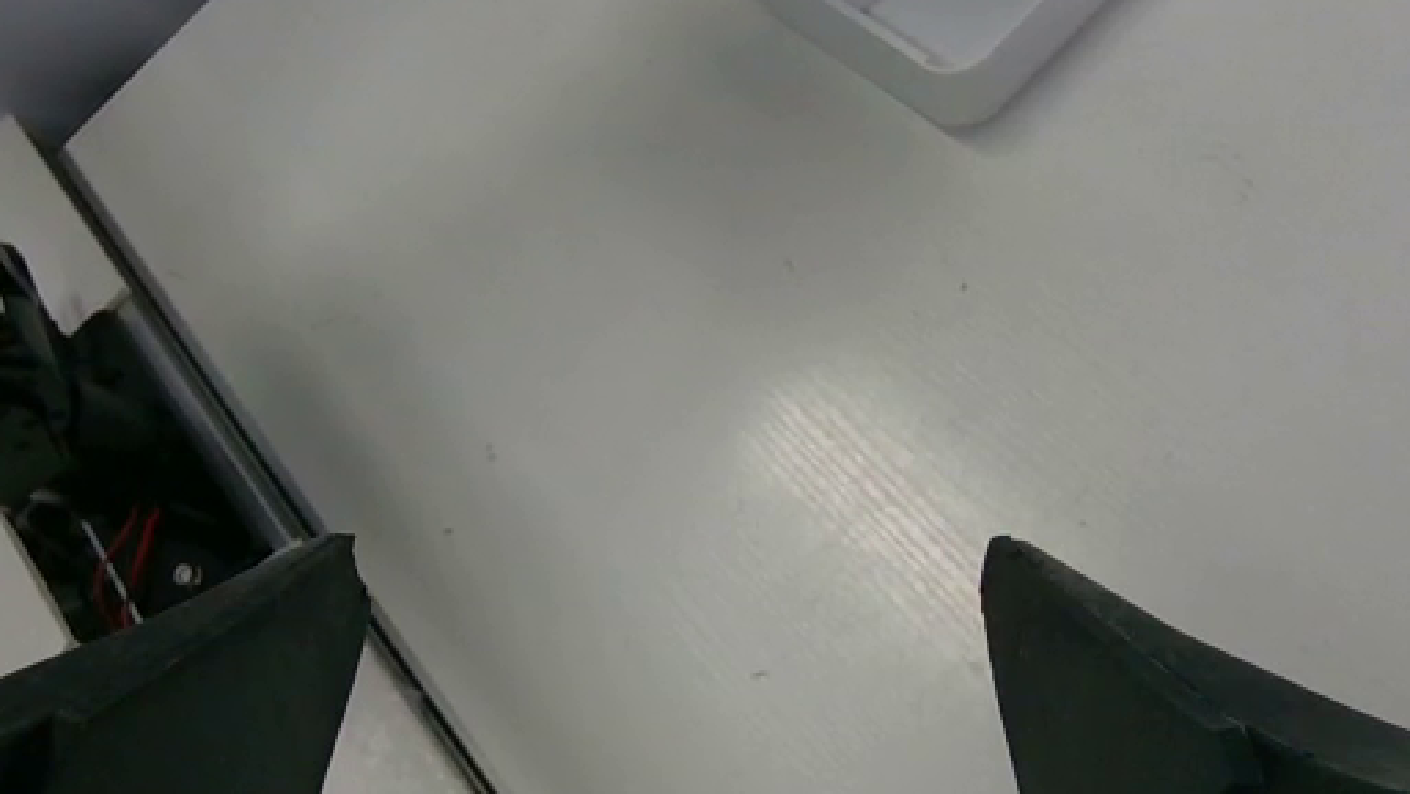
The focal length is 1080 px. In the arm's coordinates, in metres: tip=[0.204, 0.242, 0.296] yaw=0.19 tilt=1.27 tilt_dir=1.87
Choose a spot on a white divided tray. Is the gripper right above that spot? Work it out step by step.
White divided tray: pixel (935, 12)
Going straight down, the gripper lands at: (942, 748)
Offset right in the image ≈ 0.023 m
Offset up in the image ≈ 0.320 m
Image right, in the arm's axes = (cos(yaw), sin(yaw)) = (cos(0.19), sin(0.19)) = (0.982, 0.189)
Image up, in the arm's axes = (-sin(yaw), cos(yaw)) = (-0.189, 0.982)
Move = offset right * image right + offset up * image up = 0.023 * (0.982, 0.189) + 0.320 * (-0.189, 0.982) = (-0.038, 0.319) m
Target = tip + move = (0.204, 0.242) + (-0.038, 0.319) = (0.166, 0.561) m
Length of the move = sqrt((-0.038)^2 + 0.319^2) = 0.321 m
Lined up (within 0.02 m)? 0.321 >= 0.02, so no
